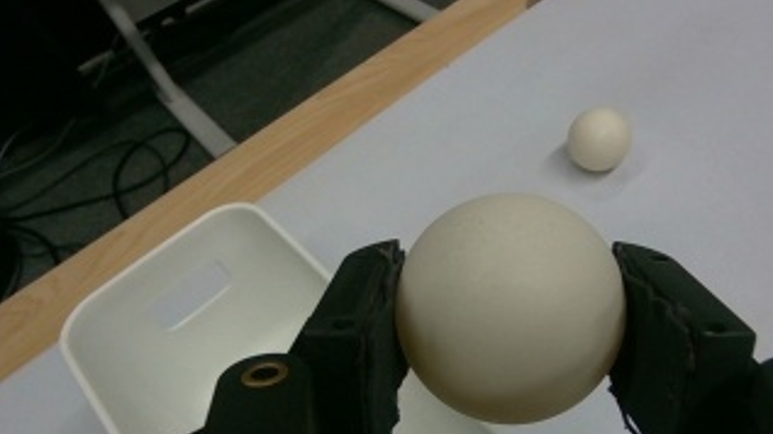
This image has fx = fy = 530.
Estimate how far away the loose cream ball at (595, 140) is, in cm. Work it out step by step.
Actual size ≈ 3.9 cm
Opposite edges: (566, 140), (630, 140)
Size in the image = 630 − 566 = 64 px
Depth = focal length × actual size ÷ size in the image = 530 × 3.9 ÷ 64 = 32.3 cm
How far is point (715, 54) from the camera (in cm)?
40.6
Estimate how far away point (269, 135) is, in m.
0.466
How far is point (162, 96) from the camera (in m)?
1.613
